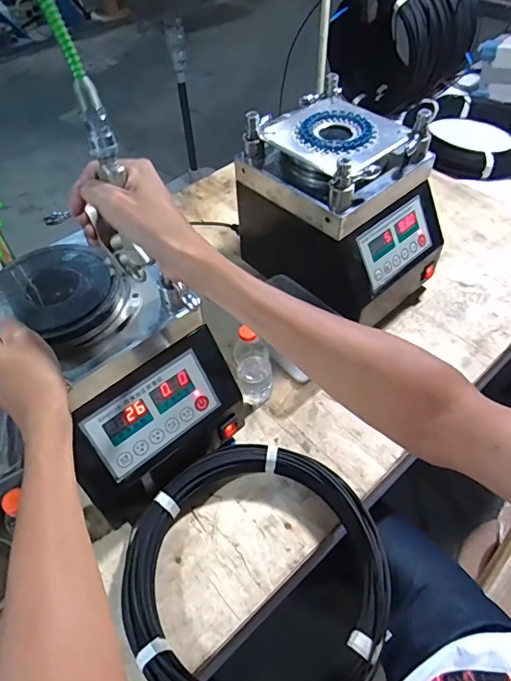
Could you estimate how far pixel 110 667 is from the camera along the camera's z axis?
11.15 inches

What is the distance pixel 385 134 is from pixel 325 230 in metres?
0.17

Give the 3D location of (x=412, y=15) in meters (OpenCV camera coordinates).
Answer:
(0.378, -0.784, 1.131)

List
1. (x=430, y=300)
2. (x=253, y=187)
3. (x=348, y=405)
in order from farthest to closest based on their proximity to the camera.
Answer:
(x=430, y=300), (x=253, y=187), (x=348, y=405)

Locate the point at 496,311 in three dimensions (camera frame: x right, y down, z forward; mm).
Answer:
(423, -51, 823)

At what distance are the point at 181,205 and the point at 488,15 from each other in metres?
0.99

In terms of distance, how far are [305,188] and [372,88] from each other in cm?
87.9

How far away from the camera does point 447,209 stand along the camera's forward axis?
39.30 inches

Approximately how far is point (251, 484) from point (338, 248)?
1.160 feet

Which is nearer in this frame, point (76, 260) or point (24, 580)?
point (24, 580)

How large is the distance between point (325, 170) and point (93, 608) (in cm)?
59.0

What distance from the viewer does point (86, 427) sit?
50.9 centimetres

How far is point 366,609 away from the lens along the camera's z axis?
20.12 inches

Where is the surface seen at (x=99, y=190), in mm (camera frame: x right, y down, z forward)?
(-131, -126, 393)

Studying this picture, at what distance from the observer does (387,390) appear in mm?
383

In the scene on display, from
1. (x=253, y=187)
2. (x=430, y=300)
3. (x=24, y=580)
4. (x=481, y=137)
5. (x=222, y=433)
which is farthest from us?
(x=481, y=137)

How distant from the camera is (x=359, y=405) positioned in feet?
1.31

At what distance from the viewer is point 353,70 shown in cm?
133.2

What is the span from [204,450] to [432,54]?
1.18 metres

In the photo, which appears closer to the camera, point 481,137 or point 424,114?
point 424,114

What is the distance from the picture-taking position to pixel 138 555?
540 millimetres

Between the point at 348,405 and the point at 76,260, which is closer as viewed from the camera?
the point at 348,405

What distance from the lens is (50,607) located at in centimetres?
28.3
